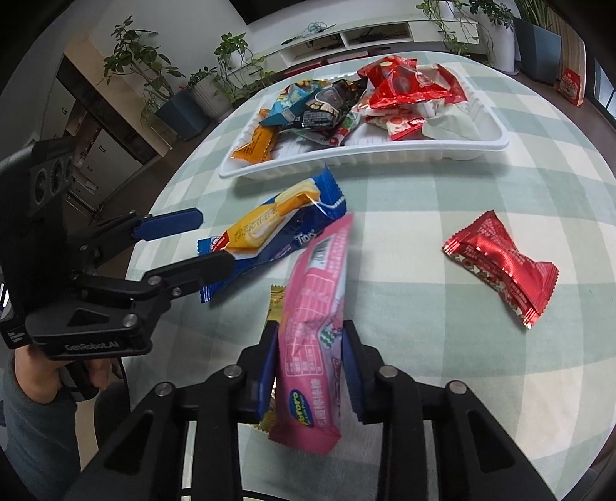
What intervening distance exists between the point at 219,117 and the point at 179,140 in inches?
34.89

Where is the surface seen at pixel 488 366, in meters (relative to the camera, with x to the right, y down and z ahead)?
(0.097, 0.054, 0.091)

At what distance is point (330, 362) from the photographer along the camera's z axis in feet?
0.306

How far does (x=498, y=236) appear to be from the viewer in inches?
4.09

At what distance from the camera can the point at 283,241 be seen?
0.160 meters

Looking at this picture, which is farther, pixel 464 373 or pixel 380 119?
pixel 380 119

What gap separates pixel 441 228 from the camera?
0.447 feet

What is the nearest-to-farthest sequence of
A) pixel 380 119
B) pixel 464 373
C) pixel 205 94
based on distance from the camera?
pixel 464 373, pixel 380 119, pixel 205 94

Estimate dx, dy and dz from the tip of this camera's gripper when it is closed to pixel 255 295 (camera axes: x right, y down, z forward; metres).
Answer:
(-0.041, -0.015, 0.041)

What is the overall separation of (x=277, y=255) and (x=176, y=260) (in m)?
0.147

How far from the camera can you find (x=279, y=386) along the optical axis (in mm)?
91

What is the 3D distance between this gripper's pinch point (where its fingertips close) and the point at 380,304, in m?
0.043

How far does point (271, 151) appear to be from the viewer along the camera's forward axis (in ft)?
0.826

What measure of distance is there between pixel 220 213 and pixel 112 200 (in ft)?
14.904

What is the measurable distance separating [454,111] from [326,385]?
20.7cm

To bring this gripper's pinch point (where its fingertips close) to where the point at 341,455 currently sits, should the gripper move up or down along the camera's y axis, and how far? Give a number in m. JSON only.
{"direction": "down", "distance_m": 0.069}

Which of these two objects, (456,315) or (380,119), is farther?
(380,119)

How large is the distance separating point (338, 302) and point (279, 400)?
0.051 meters

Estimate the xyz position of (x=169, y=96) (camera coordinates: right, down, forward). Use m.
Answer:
(-1.446, -1.761, 1.643)

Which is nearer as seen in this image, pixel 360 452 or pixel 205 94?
pixel 360 452

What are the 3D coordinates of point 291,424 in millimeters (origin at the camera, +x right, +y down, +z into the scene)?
(-7, 65, 81)

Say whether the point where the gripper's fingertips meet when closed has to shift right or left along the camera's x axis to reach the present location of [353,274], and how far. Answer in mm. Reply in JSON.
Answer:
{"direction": "right", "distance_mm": 27}

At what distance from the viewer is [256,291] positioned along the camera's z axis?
17.2 centimetres

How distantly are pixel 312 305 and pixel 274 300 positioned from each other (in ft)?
0.184

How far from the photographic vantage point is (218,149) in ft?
1.098

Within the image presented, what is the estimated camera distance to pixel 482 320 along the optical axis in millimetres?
103

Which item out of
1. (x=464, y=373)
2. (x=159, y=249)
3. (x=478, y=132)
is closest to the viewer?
(x=464, y=373)
